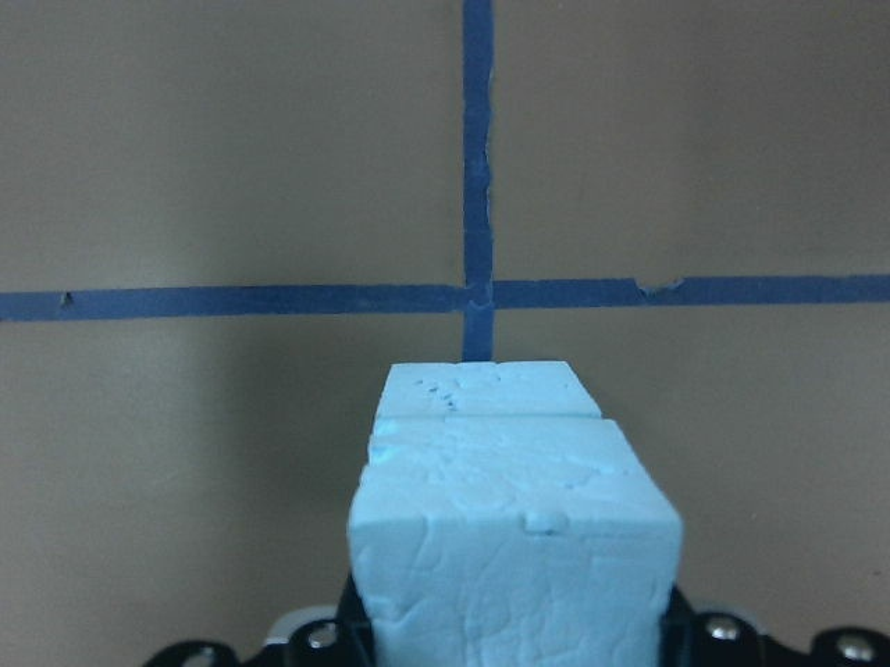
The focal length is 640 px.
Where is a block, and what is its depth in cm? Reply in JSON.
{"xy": [515, 535], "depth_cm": 11.6}
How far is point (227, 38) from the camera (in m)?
0.206
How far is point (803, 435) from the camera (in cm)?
23.3
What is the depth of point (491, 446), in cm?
14.2
